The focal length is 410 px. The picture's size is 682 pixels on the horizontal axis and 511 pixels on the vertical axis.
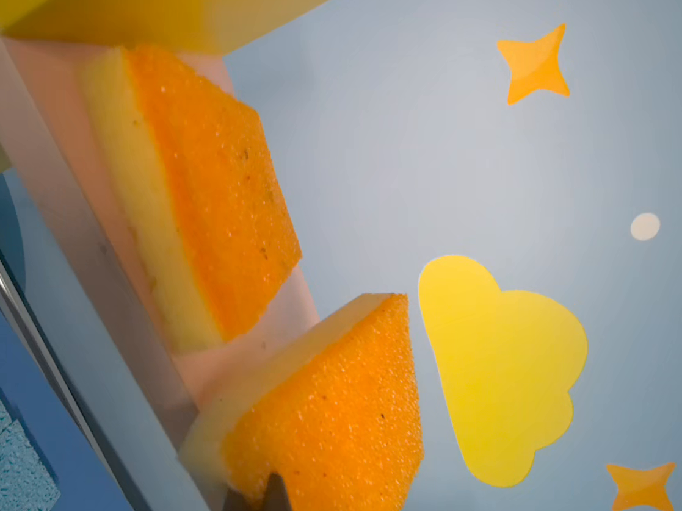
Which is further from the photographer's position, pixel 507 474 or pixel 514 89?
pixel 507 474

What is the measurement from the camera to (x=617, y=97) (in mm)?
374

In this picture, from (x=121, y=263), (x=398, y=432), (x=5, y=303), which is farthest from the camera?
(x=5, y=303)

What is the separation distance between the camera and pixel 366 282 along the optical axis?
1.362 ft

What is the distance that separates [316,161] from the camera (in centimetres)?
38.2

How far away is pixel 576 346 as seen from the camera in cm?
43.6

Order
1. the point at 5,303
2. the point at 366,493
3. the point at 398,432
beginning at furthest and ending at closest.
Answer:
the point at 5,303, the point at 398,432, the point at 366,493

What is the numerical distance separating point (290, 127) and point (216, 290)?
0.299 metres

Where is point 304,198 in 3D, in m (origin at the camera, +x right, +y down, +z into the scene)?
(-0.038, -0.049, 0.390)

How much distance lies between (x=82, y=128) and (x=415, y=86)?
32.5 centimetres

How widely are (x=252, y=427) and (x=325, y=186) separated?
316mm

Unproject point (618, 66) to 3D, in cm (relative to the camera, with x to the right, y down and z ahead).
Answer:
(20.3, -13.4, 36.7)

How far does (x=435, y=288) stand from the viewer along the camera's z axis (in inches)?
16.44

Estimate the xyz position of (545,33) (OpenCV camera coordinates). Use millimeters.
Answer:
(151, -159, 360)

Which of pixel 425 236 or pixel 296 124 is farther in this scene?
pixel 425 236

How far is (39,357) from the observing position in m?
0.392

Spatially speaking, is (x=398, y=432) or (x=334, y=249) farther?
(x=334, y=249)

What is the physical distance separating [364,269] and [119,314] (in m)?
0.329

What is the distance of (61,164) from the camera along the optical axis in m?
0.077

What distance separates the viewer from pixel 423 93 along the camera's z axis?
36.9 centimetres

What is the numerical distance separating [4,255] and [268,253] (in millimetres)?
438

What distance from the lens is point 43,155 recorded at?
7.6 centimetres

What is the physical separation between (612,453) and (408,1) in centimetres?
44.5
